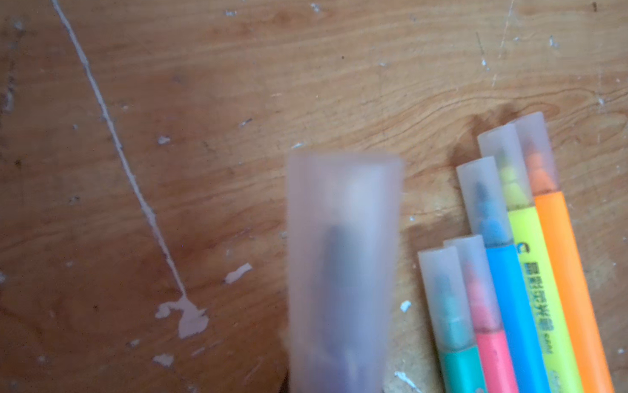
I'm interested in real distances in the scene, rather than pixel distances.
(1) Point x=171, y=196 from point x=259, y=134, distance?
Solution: 3.9 cm
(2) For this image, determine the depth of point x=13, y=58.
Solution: 10.3 cm
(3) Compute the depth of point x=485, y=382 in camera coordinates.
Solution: 10.4 cm
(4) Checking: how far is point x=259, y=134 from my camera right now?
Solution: 11.6 cm
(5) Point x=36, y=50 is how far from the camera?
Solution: 10.5 cm
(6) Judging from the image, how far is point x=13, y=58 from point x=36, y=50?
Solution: 0.7 cm
